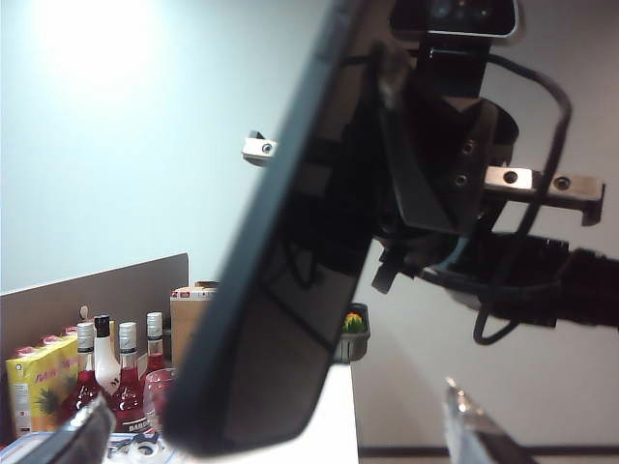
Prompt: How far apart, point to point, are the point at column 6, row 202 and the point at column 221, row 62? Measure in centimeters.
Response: It comes to 111.7 centimeters.

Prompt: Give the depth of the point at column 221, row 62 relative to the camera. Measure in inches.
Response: 72.2 inches, roughly.

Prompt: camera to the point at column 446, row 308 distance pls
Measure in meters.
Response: Close to 2.094 meters.

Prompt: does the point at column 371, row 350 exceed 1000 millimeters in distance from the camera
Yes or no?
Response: Yes

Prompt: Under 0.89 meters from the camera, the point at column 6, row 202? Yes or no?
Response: No

